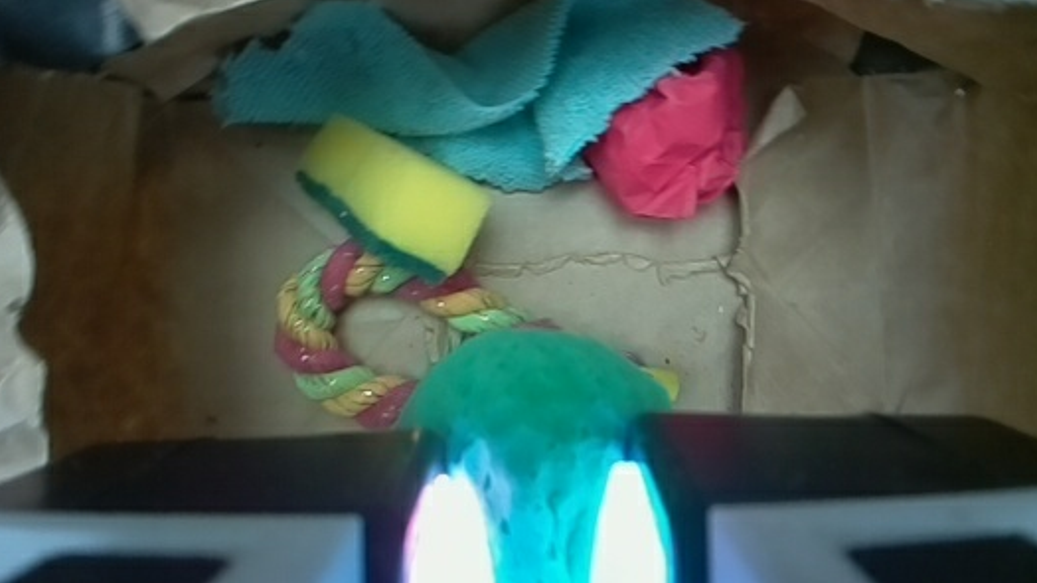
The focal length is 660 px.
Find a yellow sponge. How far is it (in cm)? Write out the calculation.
Position in the image: (405, 206)
Opposite edges: (304, 155), (469, 244)
Size in the image = sqrt((469 - 304)^2 + (244 - 155)^2) = 187 px
Physical size ≈ 5.6 cm
Distance = focal length * physical size / size in the image = 660 * 5.6 / 187 = 19.8 cm
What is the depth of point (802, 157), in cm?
22.2
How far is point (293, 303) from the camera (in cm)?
21.3
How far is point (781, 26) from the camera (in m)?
0.214
